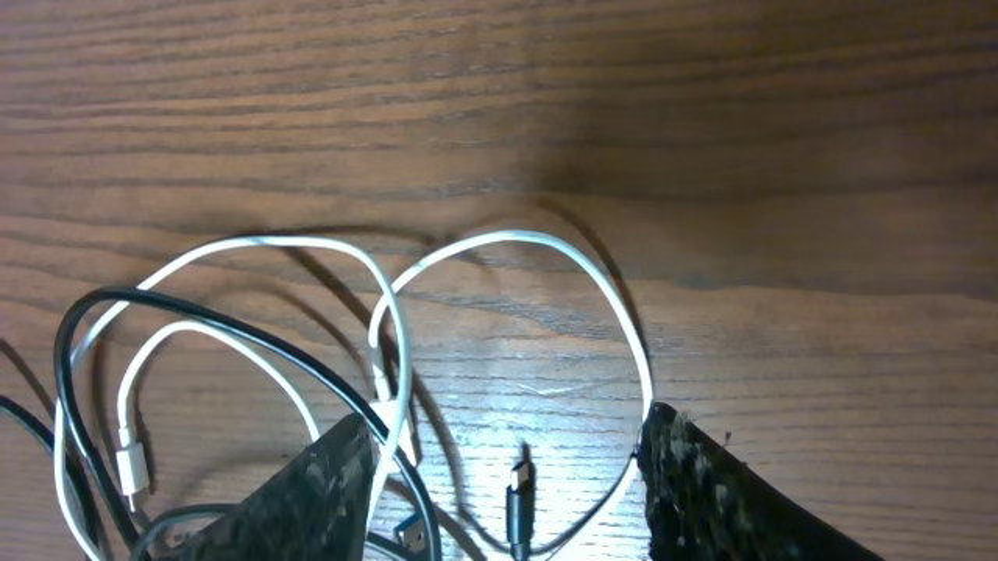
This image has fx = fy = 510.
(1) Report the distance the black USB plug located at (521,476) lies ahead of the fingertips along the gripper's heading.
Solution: 54 mm.
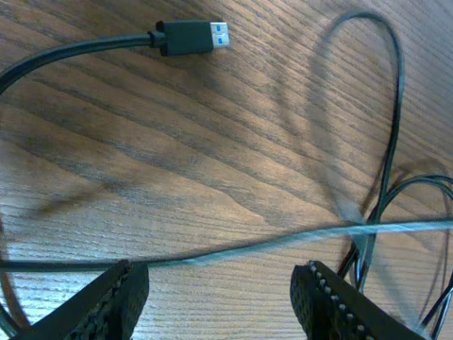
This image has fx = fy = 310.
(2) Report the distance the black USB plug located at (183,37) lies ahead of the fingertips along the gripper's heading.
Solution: 87 mm.
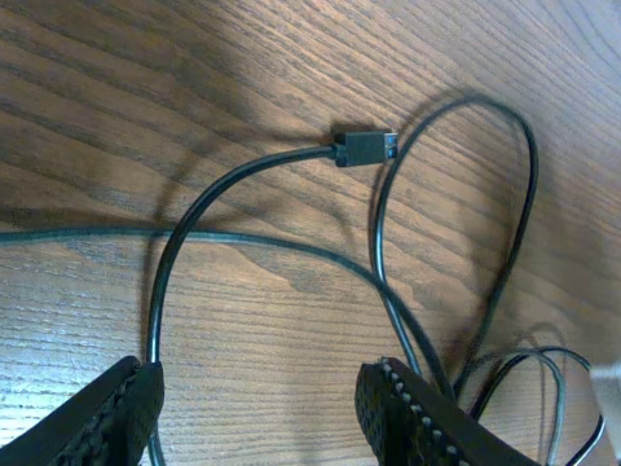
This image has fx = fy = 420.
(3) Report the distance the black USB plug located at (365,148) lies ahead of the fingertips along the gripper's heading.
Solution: 118 mm.
